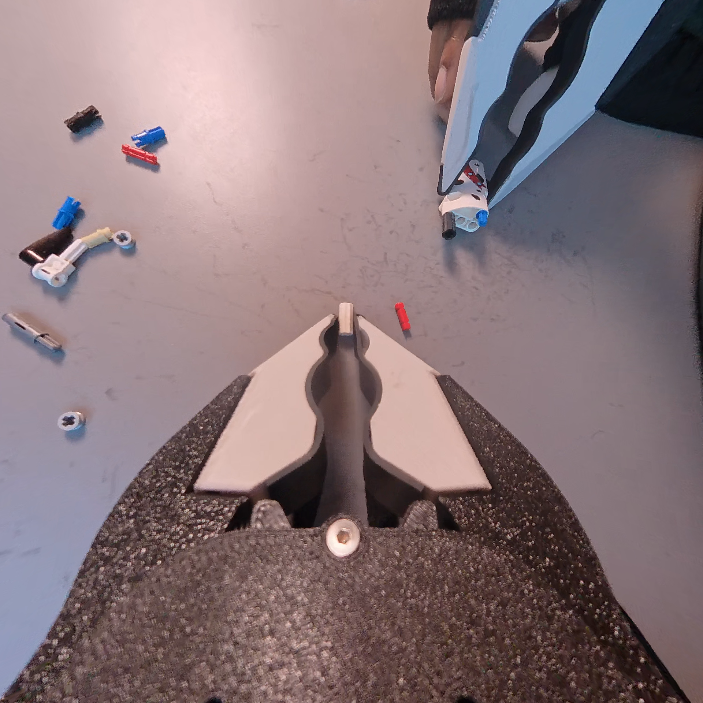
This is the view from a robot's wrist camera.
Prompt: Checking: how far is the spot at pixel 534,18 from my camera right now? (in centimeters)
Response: Depth: 12.9 cm.

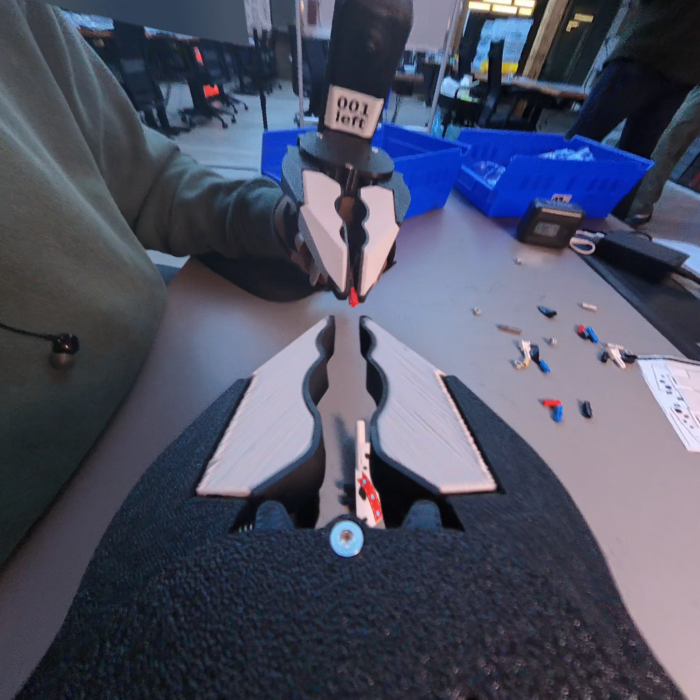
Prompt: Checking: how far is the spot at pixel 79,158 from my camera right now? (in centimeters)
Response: Depth: 23.2 cm.

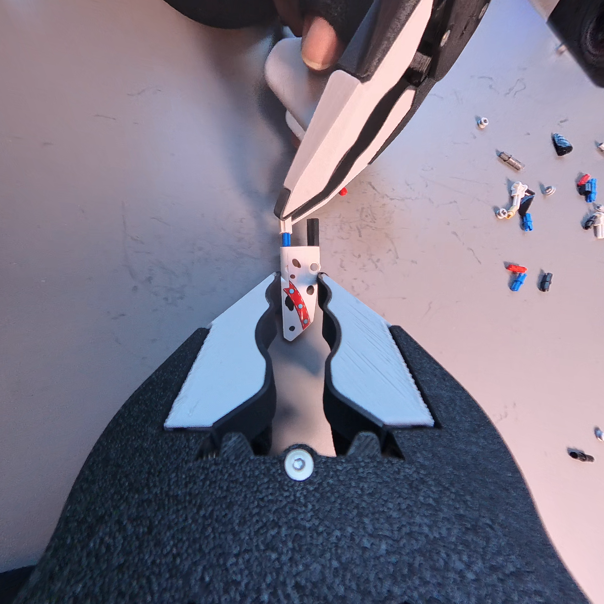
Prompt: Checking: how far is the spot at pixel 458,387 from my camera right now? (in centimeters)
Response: Depth: 7.3 cm.

